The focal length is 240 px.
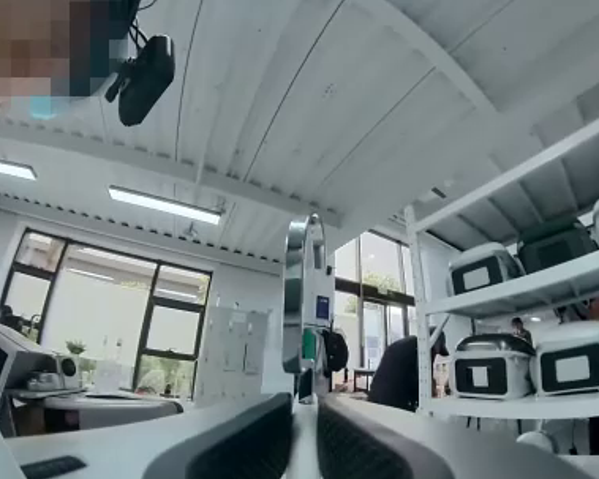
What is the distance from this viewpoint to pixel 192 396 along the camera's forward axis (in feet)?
9.23

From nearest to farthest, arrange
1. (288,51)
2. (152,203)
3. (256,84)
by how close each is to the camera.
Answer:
(288,51), (256,84), (152,203)

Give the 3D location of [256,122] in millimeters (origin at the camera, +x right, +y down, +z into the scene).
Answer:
(-328, -901, 1756)

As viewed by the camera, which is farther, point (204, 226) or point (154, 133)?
point (204, 226)

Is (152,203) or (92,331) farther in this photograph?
(92,331)

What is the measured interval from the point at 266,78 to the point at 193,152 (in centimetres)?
95.3

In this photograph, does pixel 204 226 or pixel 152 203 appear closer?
pixel 152 203

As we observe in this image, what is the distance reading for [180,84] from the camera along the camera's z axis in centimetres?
145.0

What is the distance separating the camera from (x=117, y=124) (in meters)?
1.66

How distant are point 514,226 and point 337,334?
3001 mm

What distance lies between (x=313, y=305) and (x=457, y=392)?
10.657 feet

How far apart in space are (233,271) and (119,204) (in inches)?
73.61

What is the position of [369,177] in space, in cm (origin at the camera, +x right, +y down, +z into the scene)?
(66.0, -60.0, 222.0)

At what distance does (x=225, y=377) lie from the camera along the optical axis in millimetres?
2679

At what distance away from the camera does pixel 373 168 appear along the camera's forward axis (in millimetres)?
2106

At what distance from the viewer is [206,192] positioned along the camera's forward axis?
2508 mm

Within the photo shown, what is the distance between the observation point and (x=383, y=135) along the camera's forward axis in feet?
5.86

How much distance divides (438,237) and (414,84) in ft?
3.45

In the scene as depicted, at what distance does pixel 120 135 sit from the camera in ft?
5.80

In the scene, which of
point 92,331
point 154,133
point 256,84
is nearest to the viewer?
point 256,84

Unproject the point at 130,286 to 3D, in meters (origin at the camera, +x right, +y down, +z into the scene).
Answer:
(-2.523, 0.645, 3.094)

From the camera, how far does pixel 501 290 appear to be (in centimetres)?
66.6

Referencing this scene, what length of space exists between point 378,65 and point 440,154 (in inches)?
33.73
